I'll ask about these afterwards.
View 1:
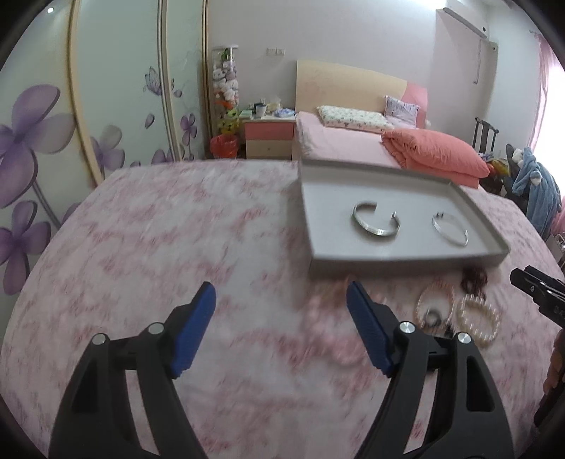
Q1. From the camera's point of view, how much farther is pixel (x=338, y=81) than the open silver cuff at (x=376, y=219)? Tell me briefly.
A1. Looks like 144.3 cm.

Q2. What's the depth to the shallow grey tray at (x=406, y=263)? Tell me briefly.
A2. About 18.8 cm from the camera.

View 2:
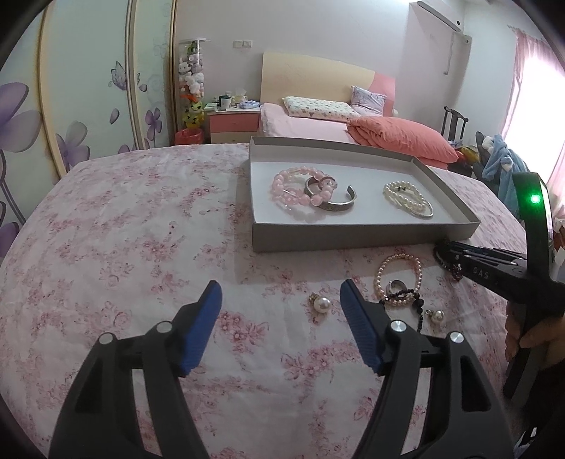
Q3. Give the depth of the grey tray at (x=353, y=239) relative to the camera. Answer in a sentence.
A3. It's 20.0 cm away.

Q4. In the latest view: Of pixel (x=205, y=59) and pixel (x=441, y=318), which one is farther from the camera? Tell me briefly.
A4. Farther: pixel (x=205, y=59)

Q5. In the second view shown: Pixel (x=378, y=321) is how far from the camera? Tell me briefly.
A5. Around 7.7 cm.

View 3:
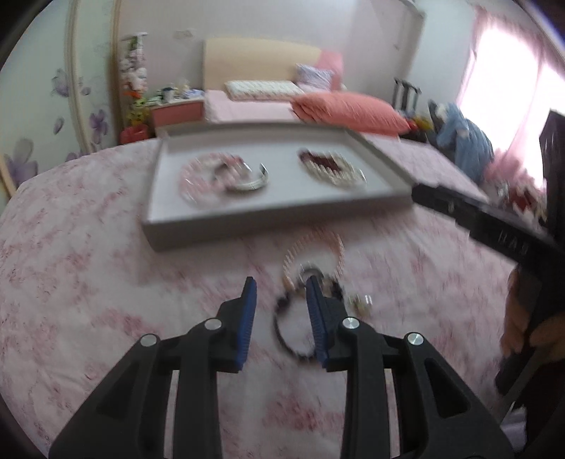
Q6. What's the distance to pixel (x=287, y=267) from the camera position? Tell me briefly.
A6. About 18.0 cm.

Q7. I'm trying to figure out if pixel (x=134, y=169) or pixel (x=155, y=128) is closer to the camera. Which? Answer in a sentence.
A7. Pixel (x=134, y=169) is nearer.

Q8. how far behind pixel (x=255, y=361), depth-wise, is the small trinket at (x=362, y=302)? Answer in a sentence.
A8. The gap is 3.3 cm.

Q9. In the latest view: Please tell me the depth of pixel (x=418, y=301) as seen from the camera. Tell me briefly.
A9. 16.9 cm from the camera.

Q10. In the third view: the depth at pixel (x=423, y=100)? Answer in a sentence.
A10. The depth is 205.4 cm.

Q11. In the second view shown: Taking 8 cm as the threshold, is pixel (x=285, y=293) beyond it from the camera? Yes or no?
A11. yes

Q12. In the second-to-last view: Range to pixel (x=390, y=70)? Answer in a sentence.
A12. That's 175.9 cm.

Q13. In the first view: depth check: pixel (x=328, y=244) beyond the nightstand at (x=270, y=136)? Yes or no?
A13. no

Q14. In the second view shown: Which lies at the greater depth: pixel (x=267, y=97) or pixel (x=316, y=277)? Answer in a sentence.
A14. Pixel (x=267, y=97) is more distant.

